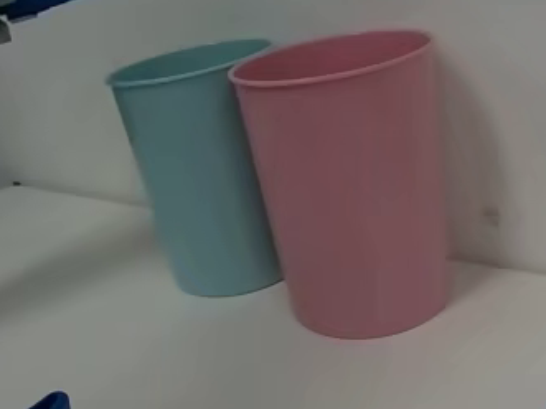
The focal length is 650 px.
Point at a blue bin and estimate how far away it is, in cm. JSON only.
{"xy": [208, 185], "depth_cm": 58.8}
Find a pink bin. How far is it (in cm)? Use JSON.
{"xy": [353, 185], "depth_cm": 47.4}
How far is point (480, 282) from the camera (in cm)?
59.3
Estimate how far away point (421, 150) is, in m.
0.490
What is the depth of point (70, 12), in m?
0.829
